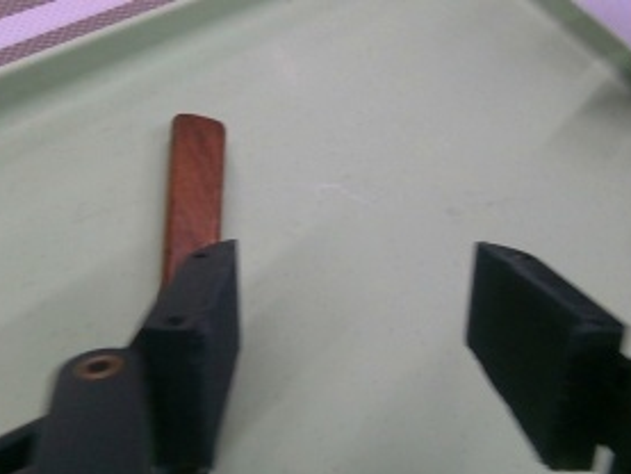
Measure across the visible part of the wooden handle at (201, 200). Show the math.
Physical span ≈ 1.5 cm
Opposite edges: (168, 198), (223, 202)
Span in pixels = √((223 − 168)² + (202 − 198)²) = 55 px
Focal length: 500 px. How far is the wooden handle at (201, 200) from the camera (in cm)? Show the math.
Depth = focal length × physical span ÷ span in pixels = 500 × 1.5 ÷ 55 = 13.6 cm
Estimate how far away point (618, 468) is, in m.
0.069
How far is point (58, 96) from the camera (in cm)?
14.8
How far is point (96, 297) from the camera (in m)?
0.127
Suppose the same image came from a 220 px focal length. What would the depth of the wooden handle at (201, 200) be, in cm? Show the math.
Depth = focal length × physical span ÷ span in pixels = 220 × 1.5 ÷ 55 = 6.0 cm
